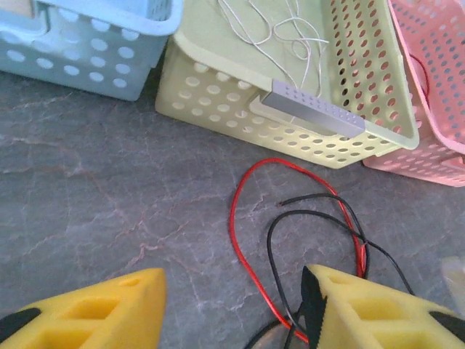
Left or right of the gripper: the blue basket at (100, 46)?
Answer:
Relative to the gripper, the blue basket is on the left.
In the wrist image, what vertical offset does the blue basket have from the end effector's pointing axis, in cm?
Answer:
In the eye-in-hand camera, the up/down gap between the gripper's aim and the blue basket is 6.7 cm up.
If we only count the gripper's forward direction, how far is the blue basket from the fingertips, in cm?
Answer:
For the fingertips to be even with the blue basket, the arm must advance 10.4 cm.
